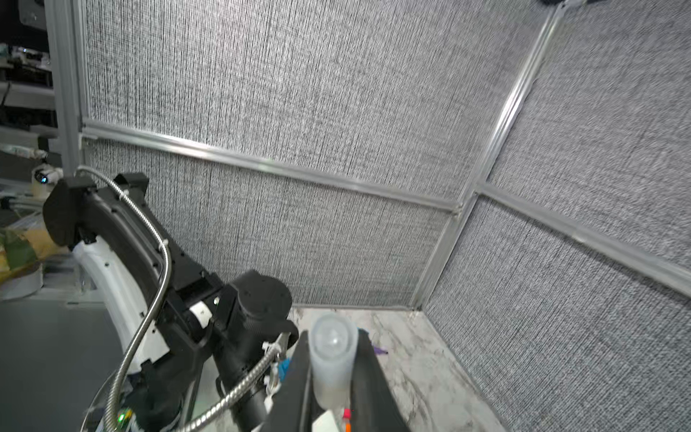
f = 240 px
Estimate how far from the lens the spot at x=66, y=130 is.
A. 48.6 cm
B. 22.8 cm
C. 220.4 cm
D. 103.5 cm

A. 48.6 cm

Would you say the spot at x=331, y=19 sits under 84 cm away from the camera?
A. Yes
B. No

A. Yes

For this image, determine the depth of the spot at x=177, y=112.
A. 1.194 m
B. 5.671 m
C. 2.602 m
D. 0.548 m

D. 0.548 m

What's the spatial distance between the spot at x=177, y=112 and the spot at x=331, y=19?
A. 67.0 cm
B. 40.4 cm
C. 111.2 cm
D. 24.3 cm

B. 40.4 cm

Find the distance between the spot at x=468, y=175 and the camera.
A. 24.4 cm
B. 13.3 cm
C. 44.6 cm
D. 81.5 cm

D. 81.5 cm

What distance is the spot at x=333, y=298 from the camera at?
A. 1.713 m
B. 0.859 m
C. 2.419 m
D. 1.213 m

B. 0.859 m

